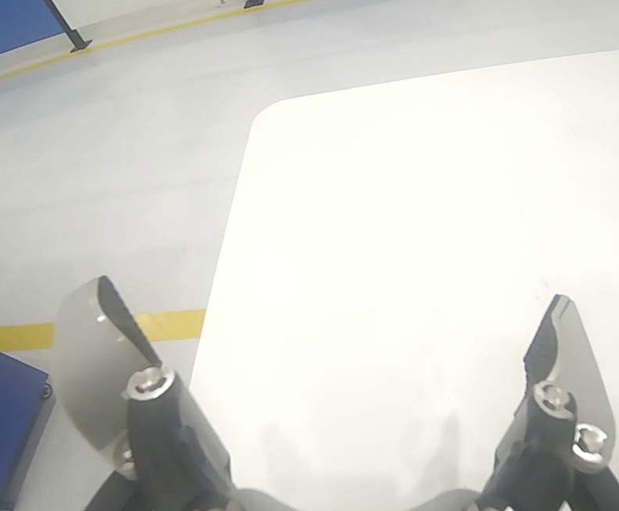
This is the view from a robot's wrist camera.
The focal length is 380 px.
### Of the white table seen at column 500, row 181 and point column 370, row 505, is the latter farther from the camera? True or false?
False.

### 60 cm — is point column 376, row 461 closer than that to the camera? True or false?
True.

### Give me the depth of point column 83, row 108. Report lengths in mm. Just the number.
2521

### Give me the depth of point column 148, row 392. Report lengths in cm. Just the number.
8.8

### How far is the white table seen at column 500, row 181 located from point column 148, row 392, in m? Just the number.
0.377

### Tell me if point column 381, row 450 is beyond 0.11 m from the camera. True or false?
True.

